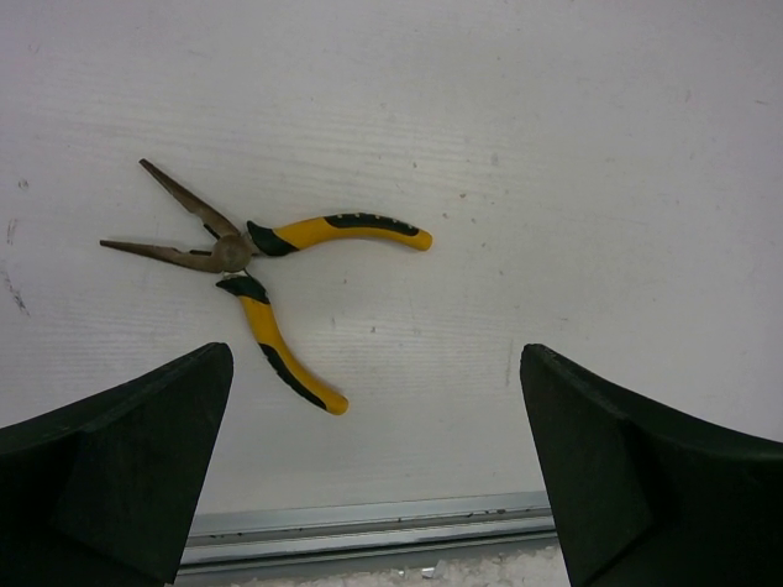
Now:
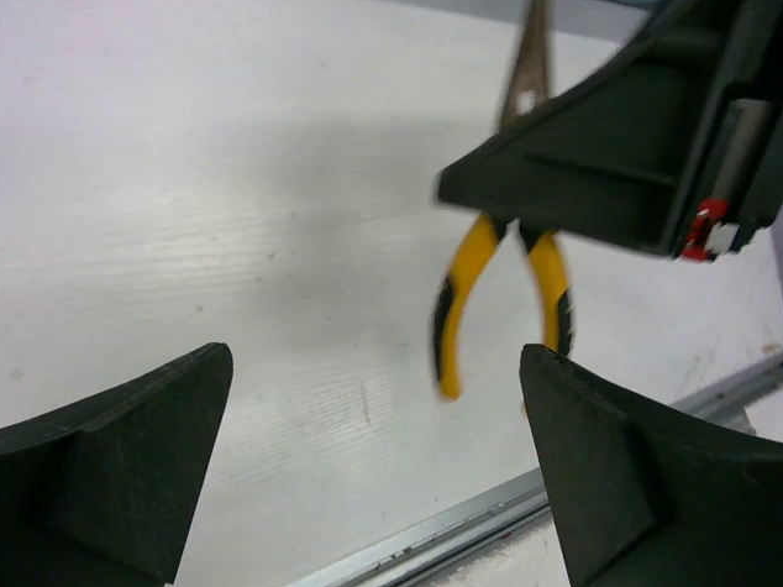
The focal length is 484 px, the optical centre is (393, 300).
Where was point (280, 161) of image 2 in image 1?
[498, 99]
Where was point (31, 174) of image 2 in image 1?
[273, 68]
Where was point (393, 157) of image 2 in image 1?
[613, 119]
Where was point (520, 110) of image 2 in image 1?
moved
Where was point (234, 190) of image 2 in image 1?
[445, 121]
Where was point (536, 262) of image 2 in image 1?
moved
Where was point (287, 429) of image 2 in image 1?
[431, 366]
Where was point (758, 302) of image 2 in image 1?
out of view
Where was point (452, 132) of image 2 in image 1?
[686, 104]
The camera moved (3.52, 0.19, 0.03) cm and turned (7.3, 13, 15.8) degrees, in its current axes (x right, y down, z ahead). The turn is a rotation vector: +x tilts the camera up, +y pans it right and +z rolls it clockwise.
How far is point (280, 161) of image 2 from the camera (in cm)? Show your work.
Same point in image 1: (498, 99)
Lens distortion: small
With the camera's turn undone = (498, 99) rotated by (-7.3, -13, -15.8) degrees = (339, 164)
Disparity in x = 339 - 280 = 59 px
Pixels from centre = 339 - 393 = -54 px
Depth = (focal length * move right - pixels from centre * move ahead) / disparity = (484 * 3.52 - (-54) * 0.03) / 59 = (1703.68 - (-1.62)) / 59 = 1705.3 / 59 = 28.9 cm
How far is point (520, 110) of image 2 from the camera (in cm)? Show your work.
Same point in image 1: it moved, so can't triangulate
Estimated depth: about 17.9 cm
